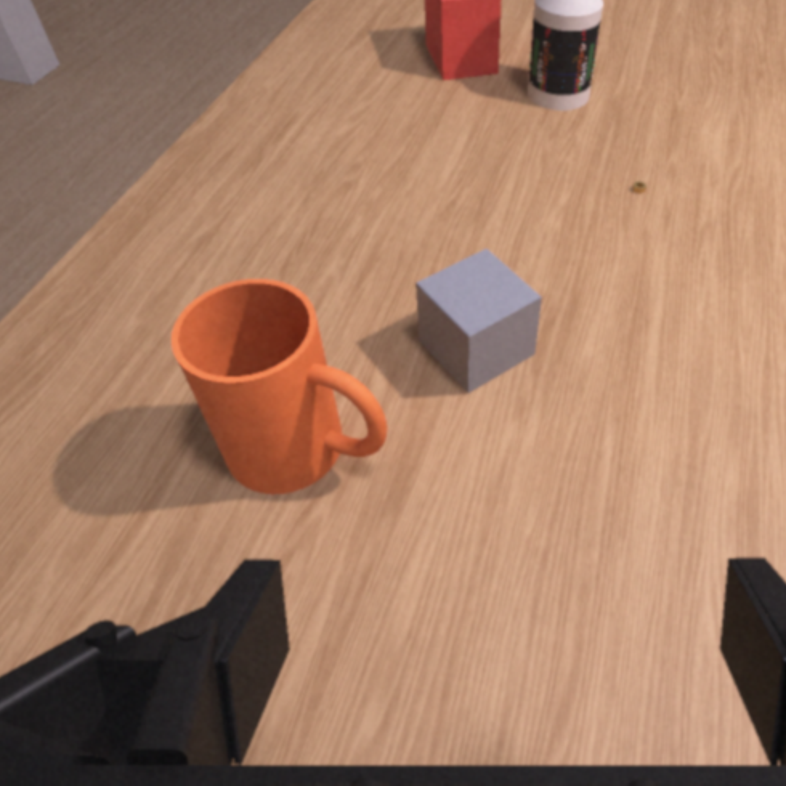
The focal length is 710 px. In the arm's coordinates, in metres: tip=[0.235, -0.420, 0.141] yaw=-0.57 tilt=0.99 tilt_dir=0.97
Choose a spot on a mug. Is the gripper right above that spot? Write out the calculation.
Mug: at (278, 405)
Going straight down, the gripper lands: below the image
Offset right in the image ≈ -0.099 m
Offset up in the image ≈ 0.145 m
Image right, in the arm's axes = (cos(yaw), sin(yaw)) = (cos(-0.57), sin(-0.57)) = (0.842, -0.540)
Image up, in the arm's axes = (-sin(yaw), cos(yaw)) = (0.540, 0.842)
Move = offset right × image right + offset up × image up = -0.099 × (0.842, -0.540) + 0.145 × (0.540, 0.842) = (-0.005, 0.176) m
New position = tip + move = (0.235, -0.420) + (-0.005, 0.176) = (0.230, -0.244) m
Distance to move = √((-0.005)² + 0.176²) = 0.176 m
Lined up (within 0.02 m)? 0.176 ≥ 0.02, so no
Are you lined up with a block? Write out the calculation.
Block: at (477, 318)
Going straight down, the gripper lands: below the image
Offset right in the image ≈ -0.006 m
Offset up in the image ≈ 0.224 m
Image right, in the arm's axes = (cos(yaw), sin(yaw)) = (cos(-0.57), sin(-0.57)) = (0.842, -0.540)
Image up, in the arm's axes = (-sin(yaw), cos(yaw)) = (0.540, 0.842)
Move = offset right × image right + offset up × image up = -0.006 × (0.842, -0.540) + 0.224 × (0.540, 0.842) = (0.116, 0.192) m
New position = tip + move = (0.235, -0.420) + (0.116, 0.192) = (0.351, -0.228) m
Distance to move = √(0.116² + 0.192²) = 0.224 m
Lined up (within 0.02 m)? 0.224 ≥ 0.02, so no
